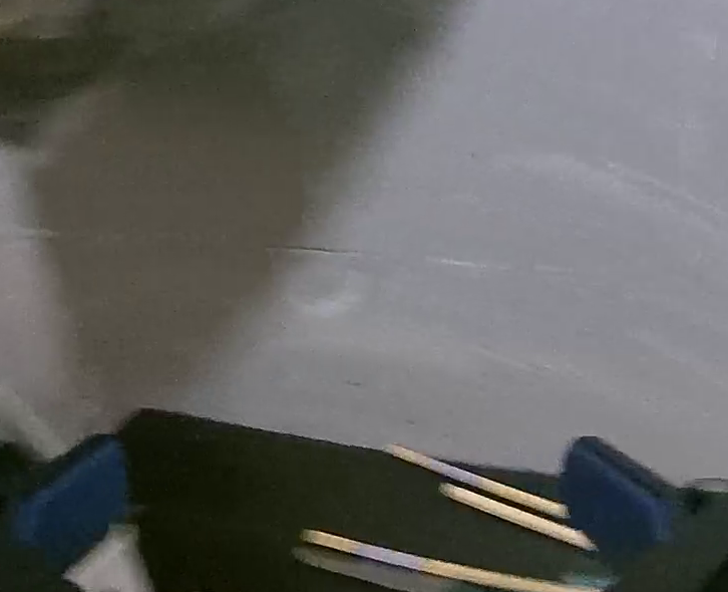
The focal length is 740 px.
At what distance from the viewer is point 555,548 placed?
1.273 feet

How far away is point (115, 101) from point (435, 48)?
0.675 ft

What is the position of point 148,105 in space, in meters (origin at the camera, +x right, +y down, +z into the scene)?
(-0.129, -0.114, 0.425)

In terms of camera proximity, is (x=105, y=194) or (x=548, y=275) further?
(x=105, y=194)

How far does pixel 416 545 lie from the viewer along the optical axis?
40.4 centimetres

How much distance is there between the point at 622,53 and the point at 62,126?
0.890ft

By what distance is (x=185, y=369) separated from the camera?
51.9 cm

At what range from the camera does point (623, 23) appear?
313mm

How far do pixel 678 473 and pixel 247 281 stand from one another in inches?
11.40

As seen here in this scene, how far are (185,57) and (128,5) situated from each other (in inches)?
5.76

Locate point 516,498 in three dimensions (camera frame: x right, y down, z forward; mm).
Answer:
(91, 120, 425)

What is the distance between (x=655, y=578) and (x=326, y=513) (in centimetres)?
38.2

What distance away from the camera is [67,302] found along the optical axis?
0.536m

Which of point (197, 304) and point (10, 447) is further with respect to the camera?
point (197, 304)

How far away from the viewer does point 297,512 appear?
0.438 m

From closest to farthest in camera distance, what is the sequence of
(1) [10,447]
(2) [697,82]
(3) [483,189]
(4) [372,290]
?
(1) [10,447] → (2) [697,82] → (3) [483,189] → (4) [372,290]

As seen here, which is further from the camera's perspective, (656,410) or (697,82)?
(656,410)

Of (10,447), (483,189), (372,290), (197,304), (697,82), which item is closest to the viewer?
(10,447)

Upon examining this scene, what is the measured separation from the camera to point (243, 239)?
1.464ft

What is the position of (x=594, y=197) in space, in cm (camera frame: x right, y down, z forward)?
(11.5, -4.8, 35.8)

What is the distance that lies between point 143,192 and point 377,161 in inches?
6.38

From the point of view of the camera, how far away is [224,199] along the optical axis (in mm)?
438

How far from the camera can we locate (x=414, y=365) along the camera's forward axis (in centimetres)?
44.4
